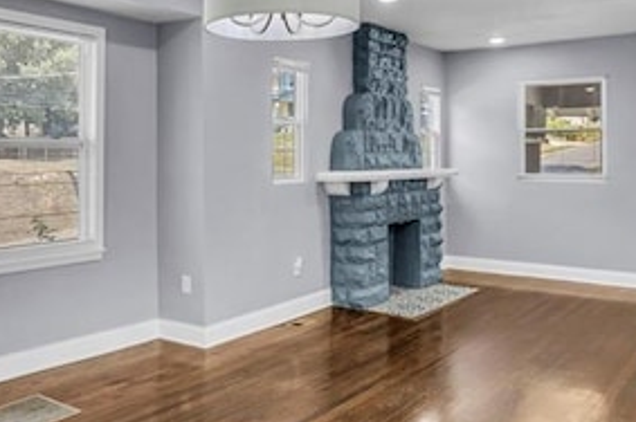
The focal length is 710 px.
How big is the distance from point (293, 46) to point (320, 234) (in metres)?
1.62

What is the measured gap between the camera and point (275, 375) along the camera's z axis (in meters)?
4.37

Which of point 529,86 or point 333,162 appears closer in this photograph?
point 333,162

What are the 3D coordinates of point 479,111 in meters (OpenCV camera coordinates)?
(1.79, -1.15, 8.28)

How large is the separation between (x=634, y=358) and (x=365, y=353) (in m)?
1.74

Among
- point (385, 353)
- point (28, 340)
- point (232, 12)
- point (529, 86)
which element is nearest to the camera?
point (232, 12)

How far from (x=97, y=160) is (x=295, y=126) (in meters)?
1.89

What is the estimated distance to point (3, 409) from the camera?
142 inches

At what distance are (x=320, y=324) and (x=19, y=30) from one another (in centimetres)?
314

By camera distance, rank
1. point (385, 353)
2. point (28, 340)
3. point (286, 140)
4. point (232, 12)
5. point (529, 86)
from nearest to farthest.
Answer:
point (232, 12), point (28, 340), point (385, 353), point (286, 140), point (529, 86)

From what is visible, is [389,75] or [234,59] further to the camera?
[389,75]

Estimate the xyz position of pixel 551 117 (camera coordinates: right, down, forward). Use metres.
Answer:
(2.45, -1.02, 7.95)

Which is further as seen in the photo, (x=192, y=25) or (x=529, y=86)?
(x=529, y=86)

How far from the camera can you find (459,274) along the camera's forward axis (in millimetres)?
8048

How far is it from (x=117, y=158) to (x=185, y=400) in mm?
1725

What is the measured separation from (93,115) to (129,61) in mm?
494

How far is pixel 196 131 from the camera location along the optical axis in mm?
4784

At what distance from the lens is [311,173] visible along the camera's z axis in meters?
6.02

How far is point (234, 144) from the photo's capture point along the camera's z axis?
512cm

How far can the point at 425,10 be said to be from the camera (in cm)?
597

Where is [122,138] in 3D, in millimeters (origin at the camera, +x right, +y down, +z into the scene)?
(-1345, -502, 4724)

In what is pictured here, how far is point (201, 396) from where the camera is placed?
13.0 feet

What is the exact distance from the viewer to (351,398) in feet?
13.3
